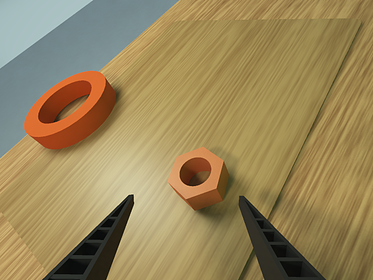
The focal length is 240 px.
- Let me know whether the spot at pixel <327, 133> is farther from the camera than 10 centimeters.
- yes
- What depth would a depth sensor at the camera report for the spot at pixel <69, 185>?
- The camera is 24.3 centimeters from the spot at pixel <69, 185>.
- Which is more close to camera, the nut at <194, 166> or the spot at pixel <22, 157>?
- Closer: the nut at <194, 166>
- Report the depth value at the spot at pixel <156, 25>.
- 42.0 centimeters, roughly.
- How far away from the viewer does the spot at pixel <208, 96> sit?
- About 25.5 centimeters from the camera.
